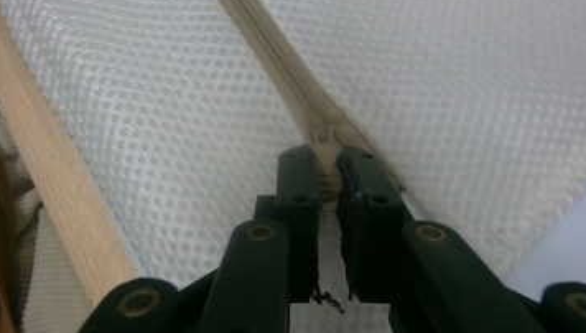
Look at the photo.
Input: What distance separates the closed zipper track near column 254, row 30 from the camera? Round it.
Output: 14 centimeters
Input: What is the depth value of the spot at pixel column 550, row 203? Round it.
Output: 11 centimeters
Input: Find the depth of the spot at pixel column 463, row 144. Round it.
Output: 11 centimeters
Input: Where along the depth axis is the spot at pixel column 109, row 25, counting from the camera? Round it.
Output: 14 centimeters
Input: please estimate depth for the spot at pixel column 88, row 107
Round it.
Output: 13 centimeters
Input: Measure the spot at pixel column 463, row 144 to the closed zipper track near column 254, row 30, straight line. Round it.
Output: 9 centimeters
